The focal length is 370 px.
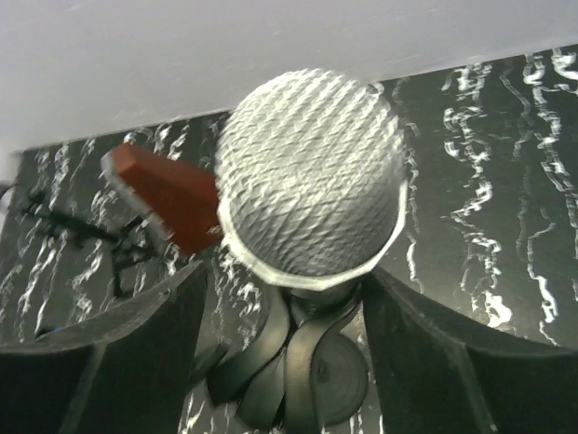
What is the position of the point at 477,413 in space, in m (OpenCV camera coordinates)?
(0.032, 0.033, 0.061)

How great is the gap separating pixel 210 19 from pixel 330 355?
0.46 meters

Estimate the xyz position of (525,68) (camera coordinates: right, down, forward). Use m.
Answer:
(0.334, -0.209, 0.515)

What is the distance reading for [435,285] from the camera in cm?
45.2

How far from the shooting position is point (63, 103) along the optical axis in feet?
2.09

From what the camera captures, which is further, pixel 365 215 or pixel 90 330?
pixel 365 215

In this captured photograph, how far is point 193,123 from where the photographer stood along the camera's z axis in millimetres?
658

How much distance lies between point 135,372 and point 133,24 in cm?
53.7

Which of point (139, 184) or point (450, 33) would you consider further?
point (450, 33)

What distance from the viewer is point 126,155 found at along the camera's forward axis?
1.316 ft

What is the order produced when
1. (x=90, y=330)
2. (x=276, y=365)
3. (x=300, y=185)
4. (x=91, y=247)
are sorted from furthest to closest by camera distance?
(x=91, y=247) > (x=276, y=365) > (x=300, y=185) > (x=90, y=330)

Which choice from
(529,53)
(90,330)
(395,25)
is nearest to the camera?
(90,330)

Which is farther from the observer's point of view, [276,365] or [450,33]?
[450,33]

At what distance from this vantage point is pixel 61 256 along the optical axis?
0.64 meters

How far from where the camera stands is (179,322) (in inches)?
4.32

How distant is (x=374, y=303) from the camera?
125 mm

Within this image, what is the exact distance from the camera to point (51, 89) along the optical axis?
60.7 cm

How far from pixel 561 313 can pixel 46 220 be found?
578 millimetres

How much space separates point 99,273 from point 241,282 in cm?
26.1

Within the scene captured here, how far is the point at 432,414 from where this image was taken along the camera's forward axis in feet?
0.25

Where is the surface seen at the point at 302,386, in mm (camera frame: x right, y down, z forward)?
(6, 67, 144)

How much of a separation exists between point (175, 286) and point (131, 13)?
495mm

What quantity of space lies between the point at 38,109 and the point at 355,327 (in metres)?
0.66
